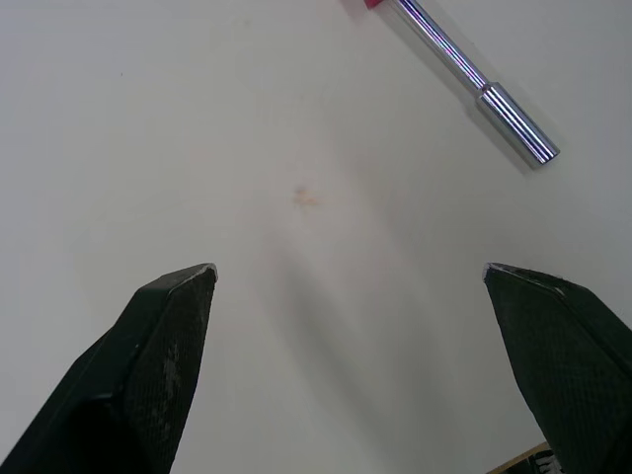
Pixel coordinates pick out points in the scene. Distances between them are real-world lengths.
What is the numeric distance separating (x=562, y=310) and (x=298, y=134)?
12.5 cm

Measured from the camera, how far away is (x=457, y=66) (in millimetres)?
148

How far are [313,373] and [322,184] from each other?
81 millimetres

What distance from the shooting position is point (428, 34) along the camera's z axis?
14.9cm

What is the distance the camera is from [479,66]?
15.0 centimetres

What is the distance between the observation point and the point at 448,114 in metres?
0.16

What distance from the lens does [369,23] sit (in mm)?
160

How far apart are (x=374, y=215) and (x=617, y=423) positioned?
11.1 cm

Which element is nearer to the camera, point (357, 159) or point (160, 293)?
point (160, 293)

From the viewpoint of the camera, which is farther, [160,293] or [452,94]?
[452,94]

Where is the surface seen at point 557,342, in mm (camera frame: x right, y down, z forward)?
(45, 19, 72)

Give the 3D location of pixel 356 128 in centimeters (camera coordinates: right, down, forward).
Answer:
(1.6, -4.6, 16.2)

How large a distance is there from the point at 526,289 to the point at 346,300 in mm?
90

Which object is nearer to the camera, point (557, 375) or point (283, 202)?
point (557, 375)

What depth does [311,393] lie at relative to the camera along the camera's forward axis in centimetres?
16.6

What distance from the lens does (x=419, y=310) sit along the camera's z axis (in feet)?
0.51

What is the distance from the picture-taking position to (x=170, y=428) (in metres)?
0.07

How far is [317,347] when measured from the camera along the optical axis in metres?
0.17

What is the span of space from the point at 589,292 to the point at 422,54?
0.399 feet

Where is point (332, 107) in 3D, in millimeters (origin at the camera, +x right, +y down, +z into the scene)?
(6, -56, 164)

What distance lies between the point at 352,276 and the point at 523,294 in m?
0.09
